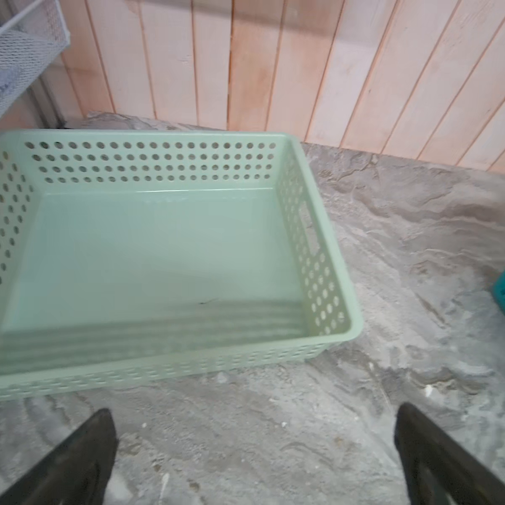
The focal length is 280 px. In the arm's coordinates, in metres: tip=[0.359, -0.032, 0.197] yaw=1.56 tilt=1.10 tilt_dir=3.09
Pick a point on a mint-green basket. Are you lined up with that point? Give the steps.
Mint-green basket: at (155, 161)
Going straight down, the gripper lands at: (233, 461)
Gap right in the image ≈ -0.111 m
Gap up in the image ≈ 0.289 m
Image right, in the arm's axes = (cos(yaw), sin(yaw)) = (cos(1.56), sin(1.56)) = (0.011, 1.000)
Image up, in the arm's axes = (-sin(yaw), cos(yaw)) = (-1.000, 0.011)
Move = gap right × image right + gap up × image up = -0.111 × (0.011, 1.000) + 0.289 × (-1.000, 0.011) = (-0.290, -0.108) m
New position = tip + move = (0.359, -0.032) + (-0.290, -0.108) = (0.069, -0.140) m
Distance to move = √((-0.290)² + (-0.108)²) = 0.309 m
Lined up (within 0.02 m)? 0.309 ≥ 0.02, so no
